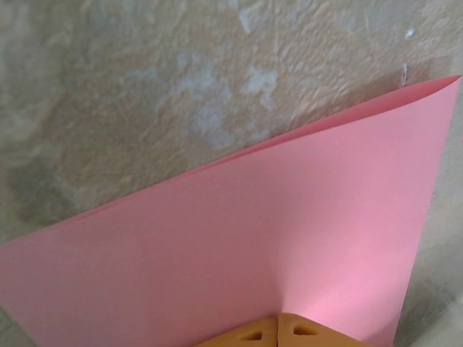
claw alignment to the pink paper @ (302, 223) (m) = 0.006 to the right; 0.034 up
